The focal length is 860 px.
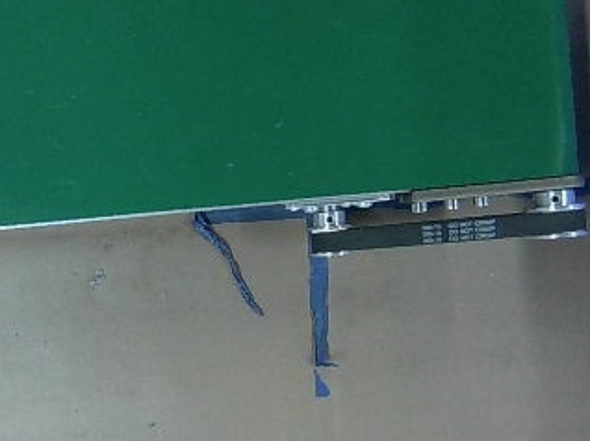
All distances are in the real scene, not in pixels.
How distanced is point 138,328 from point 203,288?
4.1 centimetres

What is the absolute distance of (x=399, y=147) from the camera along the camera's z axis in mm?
392

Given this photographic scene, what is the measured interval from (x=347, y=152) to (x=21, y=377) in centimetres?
21.1

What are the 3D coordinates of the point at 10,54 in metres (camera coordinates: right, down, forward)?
(-0.126, -0.074, 0.376)

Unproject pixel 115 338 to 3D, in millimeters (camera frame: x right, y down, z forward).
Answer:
(-95, 63, 451)

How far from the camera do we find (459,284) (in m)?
0.47

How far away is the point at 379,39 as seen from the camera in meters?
0.39

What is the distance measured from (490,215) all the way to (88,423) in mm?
232

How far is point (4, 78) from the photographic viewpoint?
1.231 feet

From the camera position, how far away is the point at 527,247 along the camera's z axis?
18.67 inches

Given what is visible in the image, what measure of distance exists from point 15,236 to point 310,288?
0.16m

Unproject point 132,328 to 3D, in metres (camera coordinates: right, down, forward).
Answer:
(-0.086, 0.058, 0.452)

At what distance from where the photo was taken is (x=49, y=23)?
1.240ft

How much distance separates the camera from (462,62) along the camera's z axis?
39.7cm

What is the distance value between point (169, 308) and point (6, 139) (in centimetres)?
13.0

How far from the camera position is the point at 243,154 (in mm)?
385

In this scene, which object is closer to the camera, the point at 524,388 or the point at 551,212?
the point at 551,212

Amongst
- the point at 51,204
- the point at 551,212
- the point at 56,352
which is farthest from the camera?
the point at 56,352

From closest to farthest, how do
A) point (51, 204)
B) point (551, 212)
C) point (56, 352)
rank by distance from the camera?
1. point (51, 204)
2. point (551, 212)
3. point (56, 352)

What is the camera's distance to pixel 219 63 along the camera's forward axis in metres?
0.39

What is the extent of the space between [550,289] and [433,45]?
0.522ft

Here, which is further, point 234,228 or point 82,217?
point 234,228
